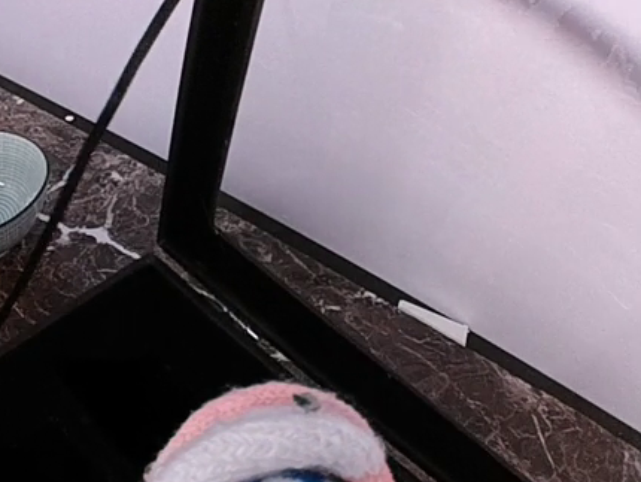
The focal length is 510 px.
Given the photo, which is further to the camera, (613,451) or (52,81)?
(52,81)

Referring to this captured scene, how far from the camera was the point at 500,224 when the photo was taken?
334mm

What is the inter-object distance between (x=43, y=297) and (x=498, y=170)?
12.04 inches

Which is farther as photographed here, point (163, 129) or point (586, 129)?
point (163, 129)

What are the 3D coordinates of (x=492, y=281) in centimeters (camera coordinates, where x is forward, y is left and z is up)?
(35.9, -12.6, -2.8)

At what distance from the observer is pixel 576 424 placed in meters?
0.338

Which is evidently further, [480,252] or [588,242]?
[480,252]

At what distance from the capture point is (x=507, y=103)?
289mm

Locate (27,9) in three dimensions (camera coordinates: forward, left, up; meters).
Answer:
(0.419, 0.287, 0.239)

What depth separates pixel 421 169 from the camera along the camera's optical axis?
1.114ft

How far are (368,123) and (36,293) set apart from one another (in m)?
0.249

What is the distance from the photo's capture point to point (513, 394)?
0.343 metres

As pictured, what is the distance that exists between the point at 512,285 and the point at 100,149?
353 millimetres

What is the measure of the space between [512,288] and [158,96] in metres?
0.319

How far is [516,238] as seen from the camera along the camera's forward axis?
33.3 cm

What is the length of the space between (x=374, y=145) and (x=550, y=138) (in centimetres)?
11.9

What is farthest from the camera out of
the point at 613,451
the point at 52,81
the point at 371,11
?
the point at 52,81

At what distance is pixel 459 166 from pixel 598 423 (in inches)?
9.11

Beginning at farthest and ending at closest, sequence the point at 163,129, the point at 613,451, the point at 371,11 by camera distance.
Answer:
the point at 163,129, the point at 613,451, the point at 371,11

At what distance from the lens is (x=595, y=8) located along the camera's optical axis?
237 millimetres

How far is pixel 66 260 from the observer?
0.321 m

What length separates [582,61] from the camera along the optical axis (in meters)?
0.255

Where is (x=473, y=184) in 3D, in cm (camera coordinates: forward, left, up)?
(32.8, -10.1, 3.8)
